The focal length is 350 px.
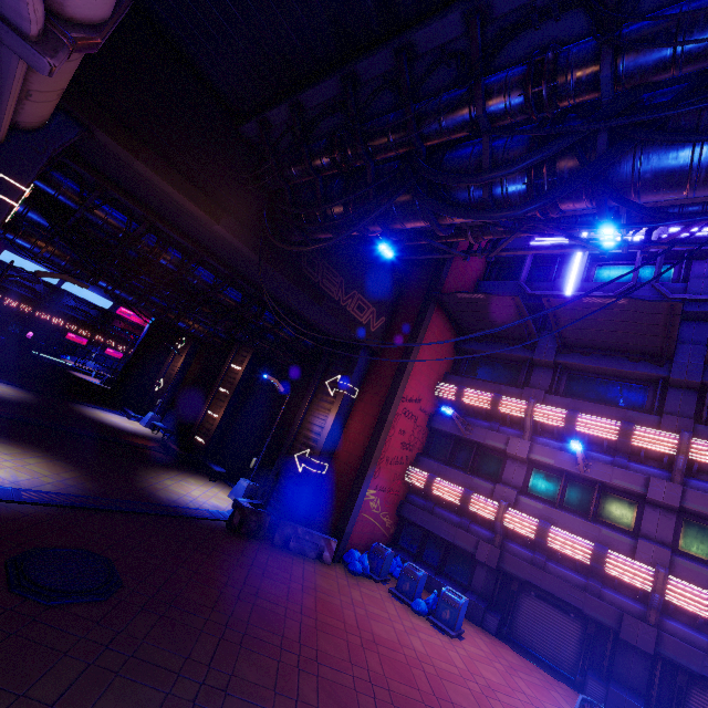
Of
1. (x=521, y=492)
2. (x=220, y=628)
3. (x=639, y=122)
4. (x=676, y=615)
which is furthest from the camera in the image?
(x=521, y=492)

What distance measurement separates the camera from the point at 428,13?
6.75 meters

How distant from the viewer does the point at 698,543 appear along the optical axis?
40.0ft

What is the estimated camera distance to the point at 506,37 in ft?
20.5

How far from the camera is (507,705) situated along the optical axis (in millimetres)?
9430

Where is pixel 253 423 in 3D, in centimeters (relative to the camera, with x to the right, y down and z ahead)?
(-598, 413, 2114)

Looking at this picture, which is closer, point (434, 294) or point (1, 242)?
point (434, 294)

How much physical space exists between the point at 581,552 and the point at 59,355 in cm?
5938

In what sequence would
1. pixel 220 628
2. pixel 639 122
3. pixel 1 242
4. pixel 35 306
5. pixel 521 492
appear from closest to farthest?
pixel 639 122
pixel 220 628
pixel 521 492
pixel 1 242
pixel 35 306

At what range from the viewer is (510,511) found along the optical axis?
14.7 m

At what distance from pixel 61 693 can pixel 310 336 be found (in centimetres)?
1612

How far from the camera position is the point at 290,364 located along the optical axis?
20406mm

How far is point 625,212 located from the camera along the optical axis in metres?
10.5

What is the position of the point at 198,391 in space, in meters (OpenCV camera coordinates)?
(-11.57, 2.76, 26.36)

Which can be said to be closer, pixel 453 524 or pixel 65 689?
pixel 65 689

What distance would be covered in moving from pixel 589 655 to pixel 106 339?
198 ft

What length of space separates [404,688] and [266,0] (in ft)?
52.0

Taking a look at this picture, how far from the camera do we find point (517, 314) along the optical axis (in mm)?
15930

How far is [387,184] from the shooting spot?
9016 millimetres

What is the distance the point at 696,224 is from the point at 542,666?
15397 millimetres

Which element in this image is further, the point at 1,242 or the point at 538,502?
the point at 1,242

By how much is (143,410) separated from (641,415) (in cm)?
3190

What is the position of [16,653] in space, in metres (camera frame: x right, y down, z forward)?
(-5.12, 4.54, 5.37)
